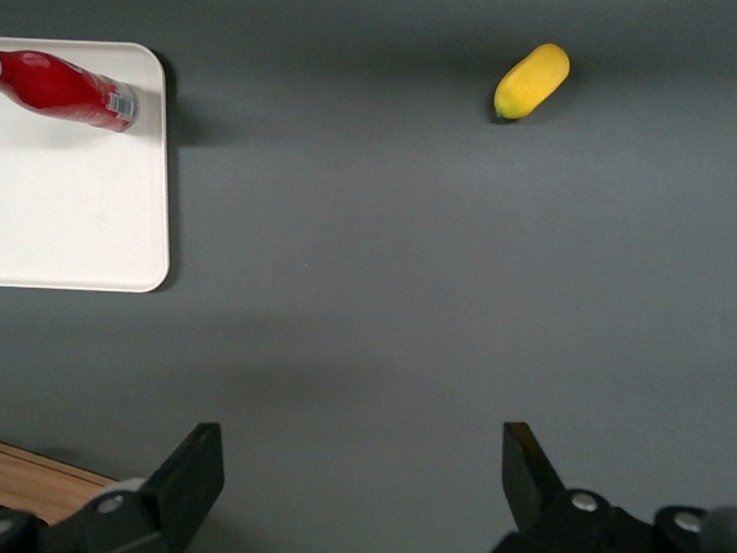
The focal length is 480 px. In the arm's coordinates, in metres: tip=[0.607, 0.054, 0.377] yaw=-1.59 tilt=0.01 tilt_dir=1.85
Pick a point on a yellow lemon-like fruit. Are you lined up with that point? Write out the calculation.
Yellow lemon-like fruit: at (530, 81)
Where the gripper would land: (382, 270)
Error right in the picture ≈ 0.149 m
Error up in the picture ≈ 0.188 m
Picture right, in the arm's axes = (cos(yaw), sin(yaw)) = (cos(-1.59), sin(-1.59)) = (-0.019, -1.000)
Picture up, in the arm's axes = (-sin(yaw), cos(yaw)) = (1.000, -0.019)
Move = error right × picture right + error up × picture up = 0.149 × (-0.019, -1.000) + 0.188 × (1.000, -0.019) = (0.185, -0.153) m
Target = tip + move = (0.607, 0.054) + (0.185, -0.153) = (0.792, -0.099) m
Distance to move = √(0.185² + (-0.153)²) = 0.240 m
Lined up (within 0.02 m)? 0.240 ≥ 0.02, so no
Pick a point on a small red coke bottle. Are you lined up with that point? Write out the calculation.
Small red coke bottle: at (63, 89)
Where the gripper would land: (382, 270)
Error right in the picture ≈ -0.256 m
Error up in the picture ≈ 0.174 m
Picture right, in the arm's axes = (cos(yaw), sin(yaw)) = (cos(-1.59), sin(-1.59)) = (-0.019, -1.000)
Picture up, in the arm's axes = (-sin(yaw), cos(yaw)) = (1.000, -0.019)
Move = error right × picture right + error up × picture up = -0.256 × (-0.019, -1.000) + 0.174 × (1.000, -0.019) = (0.179, 0.253) m
Target = tip + move = (0.607, 0.054) + (0.179, 0.253) = (0.786, 0.307) m
Distance to move = √(0.179² + 0.253²) = 0.310 m
Lined up (within 0.02 m)? 0.310 ≥ 0.02, so no
